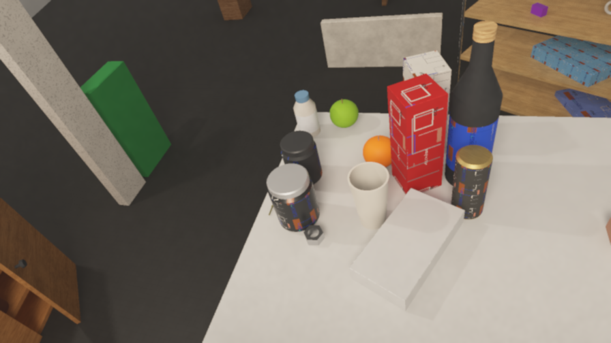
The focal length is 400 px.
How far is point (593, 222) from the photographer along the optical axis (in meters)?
0.644

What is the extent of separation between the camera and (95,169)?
1.700m

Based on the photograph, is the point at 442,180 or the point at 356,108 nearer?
the point at 442,180

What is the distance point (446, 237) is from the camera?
2.089ft

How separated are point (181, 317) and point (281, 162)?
0.843 m

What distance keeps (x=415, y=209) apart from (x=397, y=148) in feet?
0.365

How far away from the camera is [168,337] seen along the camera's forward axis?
136.7cm

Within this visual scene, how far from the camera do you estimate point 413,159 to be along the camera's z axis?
0.683 m

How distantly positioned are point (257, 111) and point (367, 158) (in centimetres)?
149.1

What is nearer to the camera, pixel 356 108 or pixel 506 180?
pixel 506 180

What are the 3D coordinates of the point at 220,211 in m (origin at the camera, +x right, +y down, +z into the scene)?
(-0.367, 0.172, 1.728)

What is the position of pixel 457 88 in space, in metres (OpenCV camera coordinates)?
(0.237, -0.130, 0.625)

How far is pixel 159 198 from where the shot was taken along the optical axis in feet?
6.099

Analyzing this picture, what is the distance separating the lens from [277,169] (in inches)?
28.03

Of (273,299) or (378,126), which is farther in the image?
(378,126)

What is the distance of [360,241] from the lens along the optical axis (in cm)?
70.3

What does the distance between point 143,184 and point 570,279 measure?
5.882ft
